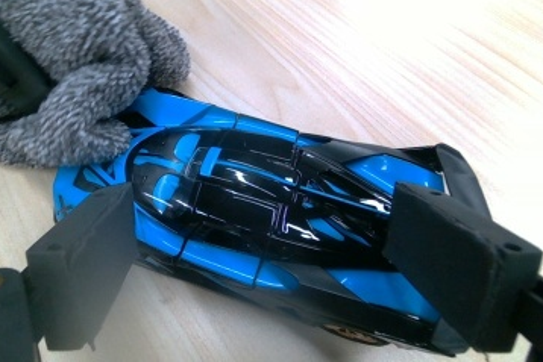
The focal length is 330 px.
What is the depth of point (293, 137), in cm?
12.2
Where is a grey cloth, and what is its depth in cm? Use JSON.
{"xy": [108, 49], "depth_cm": 10.6}
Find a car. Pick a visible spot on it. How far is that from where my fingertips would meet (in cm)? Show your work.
Where the fingertips would meet: at (257, 199), depth: about 11.2 cm
Car: at (264, 205), depth: about 10.0 cm
Forward = object depth - fingertip depth = 10.0 - 11.2 = -1.2 cm
Right of the fingertips: about 0.1 cm
Down from the fingertips: about 0.1 cm
Distance = sqrt(forward^2 + right^2 + down^2) = sqrt((-1.2)^2 + 0.1^2 + 0.1^2) = 1.2 cm
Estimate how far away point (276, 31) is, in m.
0.193
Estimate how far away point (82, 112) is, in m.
0.107
